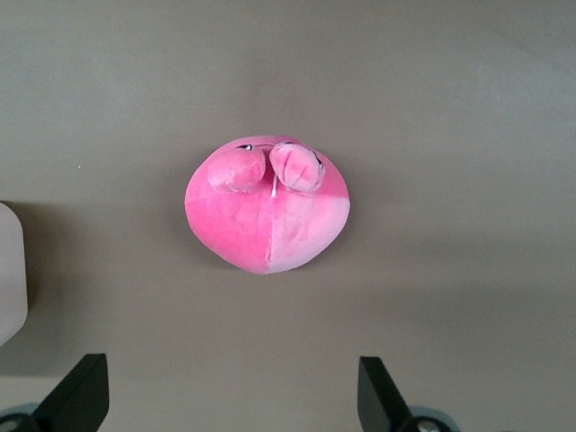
The estimated depth of point x=401, y=279 from the camera is 58.2 cm.
The camera depth at point x=315, y=53 is 53.5 cm.
From where the picture was taken, point x=428, y=277 is about 58.2 cm away.
The distance from the camera to point x=159, y=283 is 57.6 cm.
The camera sees point x=447, y=249 at a depth of 57.7 cm.
